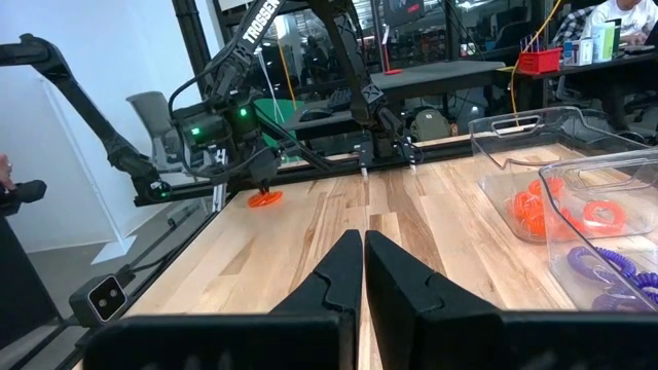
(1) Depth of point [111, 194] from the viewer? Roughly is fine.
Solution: It's 265 cm away.
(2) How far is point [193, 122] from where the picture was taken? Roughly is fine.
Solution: 55 cm or so.
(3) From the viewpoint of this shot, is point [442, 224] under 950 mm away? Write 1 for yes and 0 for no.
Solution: 1
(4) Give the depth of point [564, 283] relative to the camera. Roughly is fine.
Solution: Looks like 32 cm.
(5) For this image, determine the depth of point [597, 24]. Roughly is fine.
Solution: 230 cm or so.
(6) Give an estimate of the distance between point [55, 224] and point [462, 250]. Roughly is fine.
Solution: It comes to 332 cm.
